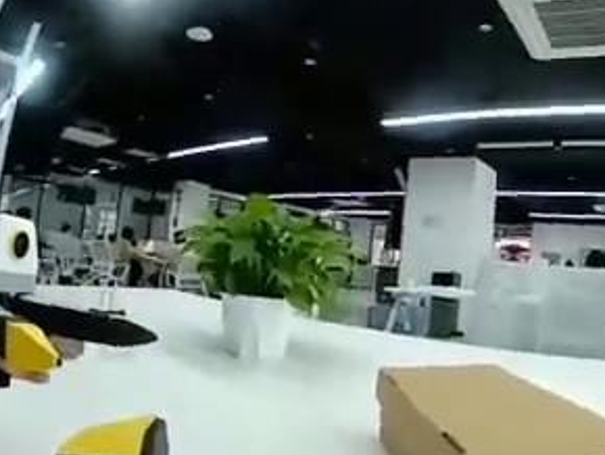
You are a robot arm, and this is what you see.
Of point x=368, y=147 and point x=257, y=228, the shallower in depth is point x=257, y=228.
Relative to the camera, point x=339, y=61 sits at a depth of 11.2 feet.
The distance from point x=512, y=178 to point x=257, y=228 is 17.6 feet.
